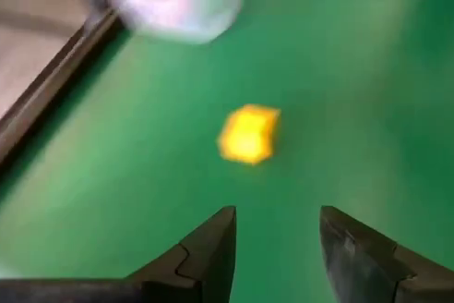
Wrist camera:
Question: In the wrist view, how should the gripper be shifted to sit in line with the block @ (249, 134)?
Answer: Left 1.4 cm and up 0.1 cm.

